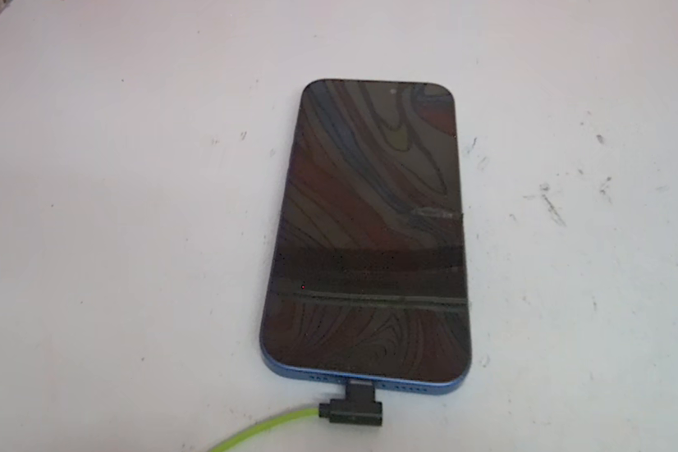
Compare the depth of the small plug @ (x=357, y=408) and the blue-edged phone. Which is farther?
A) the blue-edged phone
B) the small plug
A) the blue-edged phone
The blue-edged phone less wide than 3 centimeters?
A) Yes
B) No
B) No
